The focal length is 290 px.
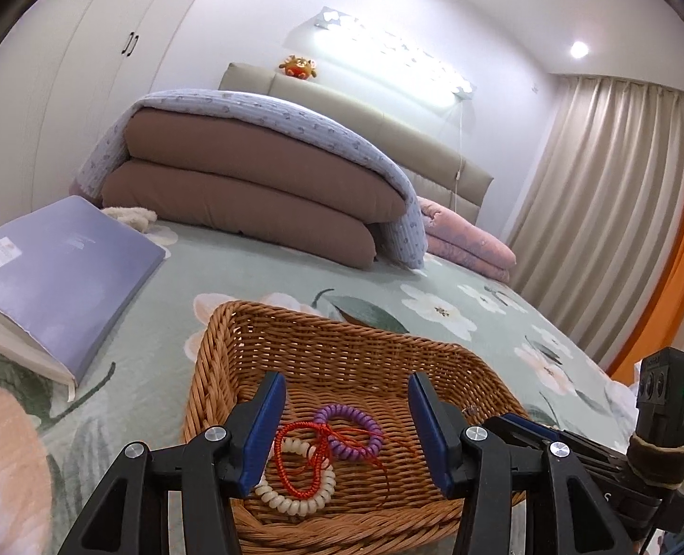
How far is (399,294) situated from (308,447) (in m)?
0.46

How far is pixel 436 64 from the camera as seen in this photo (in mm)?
1498

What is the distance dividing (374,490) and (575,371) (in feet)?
2.75

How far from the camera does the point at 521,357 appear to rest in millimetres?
546

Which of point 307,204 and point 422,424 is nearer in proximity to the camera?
point 422,424

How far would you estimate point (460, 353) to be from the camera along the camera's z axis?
11.93 inches

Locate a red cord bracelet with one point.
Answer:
[303,464]

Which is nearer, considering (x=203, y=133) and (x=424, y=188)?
(x=203, y=133)

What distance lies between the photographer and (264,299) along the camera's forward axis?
0.38 metres

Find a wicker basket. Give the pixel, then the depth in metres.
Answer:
(336, 328), 0.251 metres

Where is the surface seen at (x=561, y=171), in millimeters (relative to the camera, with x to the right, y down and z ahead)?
(1674, -861, 1658)

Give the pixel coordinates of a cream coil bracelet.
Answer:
(303, 508)

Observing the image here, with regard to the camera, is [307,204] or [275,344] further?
[307,204]

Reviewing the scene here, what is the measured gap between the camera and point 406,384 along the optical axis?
0.918 feet

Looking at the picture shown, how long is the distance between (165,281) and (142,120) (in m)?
0.35

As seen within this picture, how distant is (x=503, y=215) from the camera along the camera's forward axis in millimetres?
2166

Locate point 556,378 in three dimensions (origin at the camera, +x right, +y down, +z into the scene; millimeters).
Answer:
(508, 228, 519)

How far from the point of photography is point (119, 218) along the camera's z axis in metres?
0.33

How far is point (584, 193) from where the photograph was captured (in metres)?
1.46

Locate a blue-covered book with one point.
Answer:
(67, 271)

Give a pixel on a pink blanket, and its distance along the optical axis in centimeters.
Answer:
(468, 242), 131.7 centimeters

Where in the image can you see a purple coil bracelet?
(350,429)

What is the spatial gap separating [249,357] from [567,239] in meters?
2.16
